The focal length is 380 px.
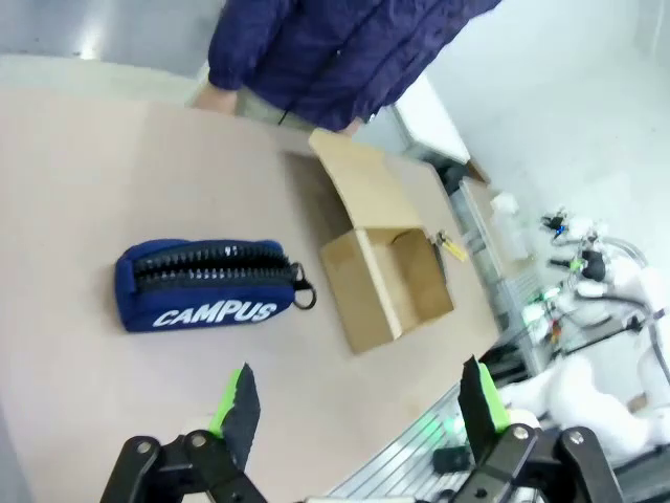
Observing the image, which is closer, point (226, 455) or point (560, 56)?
point (226, 455)

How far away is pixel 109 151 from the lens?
16.29 inches

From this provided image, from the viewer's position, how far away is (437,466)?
836 mm

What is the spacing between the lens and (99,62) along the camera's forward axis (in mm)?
1216

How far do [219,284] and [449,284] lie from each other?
732 mm

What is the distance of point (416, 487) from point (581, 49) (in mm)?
3282

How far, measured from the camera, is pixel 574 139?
2.757 metres

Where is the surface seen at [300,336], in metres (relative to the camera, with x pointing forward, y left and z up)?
(0.535, 0.051, -0.114)

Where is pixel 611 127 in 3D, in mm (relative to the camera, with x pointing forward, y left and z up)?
(2518, -2384, 1125)

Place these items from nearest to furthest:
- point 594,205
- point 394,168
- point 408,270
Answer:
point 408,270
point 394,168
point 594,205

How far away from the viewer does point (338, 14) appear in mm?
554

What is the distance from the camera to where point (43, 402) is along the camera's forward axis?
0.854 feet

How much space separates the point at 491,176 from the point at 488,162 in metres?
0.133

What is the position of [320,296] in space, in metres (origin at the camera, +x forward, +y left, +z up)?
(0.599, 0.025, -0.061)

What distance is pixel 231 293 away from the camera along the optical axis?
14.43 inches

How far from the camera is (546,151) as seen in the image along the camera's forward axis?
9.597ft

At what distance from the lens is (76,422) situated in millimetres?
278

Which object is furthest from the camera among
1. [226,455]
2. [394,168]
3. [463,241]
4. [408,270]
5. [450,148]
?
[450,148]

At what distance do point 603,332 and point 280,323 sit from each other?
233.9 cm

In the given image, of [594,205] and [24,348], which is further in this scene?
[594,205]

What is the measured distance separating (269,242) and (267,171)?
0.225 metres

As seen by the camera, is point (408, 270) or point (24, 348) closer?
point (24, 348)

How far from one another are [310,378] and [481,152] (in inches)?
130.86
